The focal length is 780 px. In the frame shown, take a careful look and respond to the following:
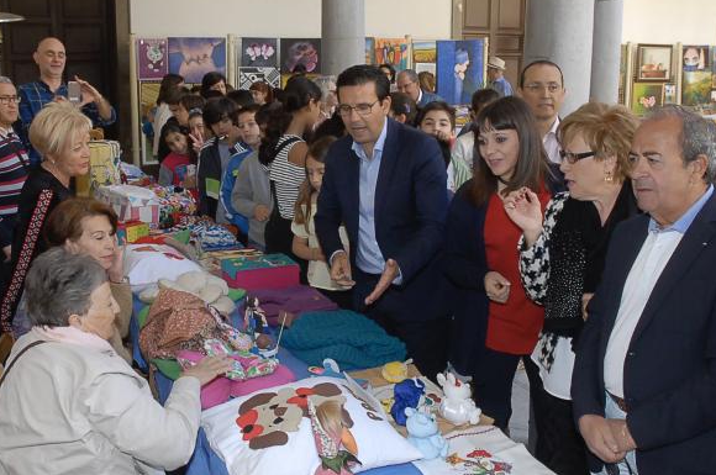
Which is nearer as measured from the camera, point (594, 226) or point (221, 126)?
point (594, 226)

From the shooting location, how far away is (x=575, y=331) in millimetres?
2642

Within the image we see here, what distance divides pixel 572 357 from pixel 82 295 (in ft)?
5.18

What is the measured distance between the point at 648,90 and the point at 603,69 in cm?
740

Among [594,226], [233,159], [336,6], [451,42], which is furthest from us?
[451,42]

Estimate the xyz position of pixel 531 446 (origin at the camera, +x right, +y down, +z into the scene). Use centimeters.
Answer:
(73, 88, 327)

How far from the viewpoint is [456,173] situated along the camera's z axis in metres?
4.94

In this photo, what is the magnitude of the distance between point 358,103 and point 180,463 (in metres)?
1.68

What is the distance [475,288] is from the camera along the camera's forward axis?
3137mm

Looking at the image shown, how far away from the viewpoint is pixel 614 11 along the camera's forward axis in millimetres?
8618

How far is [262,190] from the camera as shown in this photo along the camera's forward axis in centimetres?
485

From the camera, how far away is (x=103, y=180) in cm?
578

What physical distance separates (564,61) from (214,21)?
747cm

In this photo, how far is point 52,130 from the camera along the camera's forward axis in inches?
146

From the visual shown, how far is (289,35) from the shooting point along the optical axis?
466 inches

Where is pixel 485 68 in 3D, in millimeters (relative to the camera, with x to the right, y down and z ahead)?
(2041, -2700, 12519)

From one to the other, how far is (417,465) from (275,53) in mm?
9989

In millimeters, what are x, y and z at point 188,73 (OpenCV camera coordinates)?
(-2373, -2294, 10943)

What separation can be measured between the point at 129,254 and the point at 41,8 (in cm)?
813

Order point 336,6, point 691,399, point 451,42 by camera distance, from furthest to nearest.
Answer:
point 451,42
point 336,6
point 691,399

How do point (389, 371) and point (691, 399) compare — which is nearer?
point (691, 399)

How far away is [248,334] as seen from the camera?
124 inches
